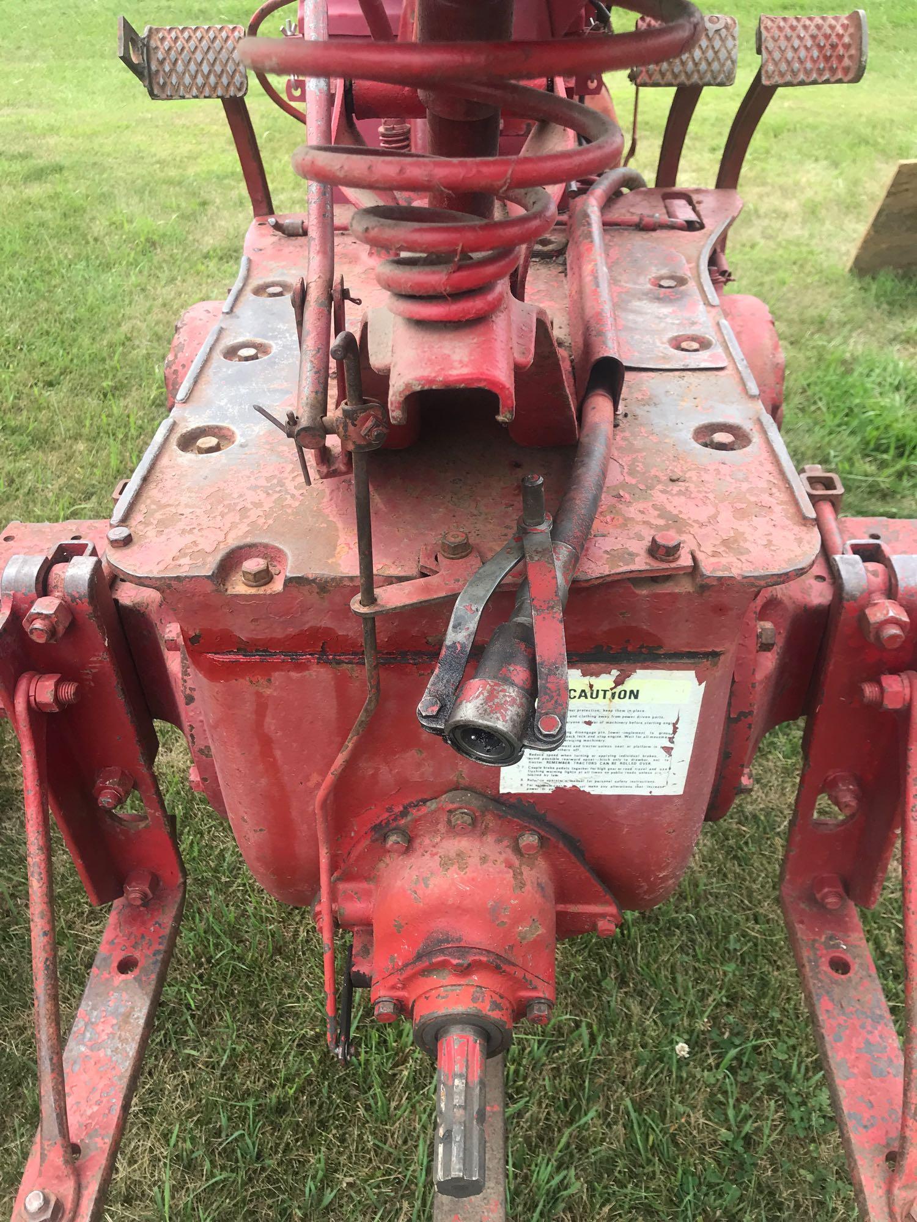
Of the brake pedal pad seen at 183,60 and the pto shaft, the more remote from the camera is the brake pedal pad.
Side to side, the width of the pto shaft is about 0.03 metres.
Tip to tip, the brake pedal pad seen at 183,60 measures about 0.14 metres.
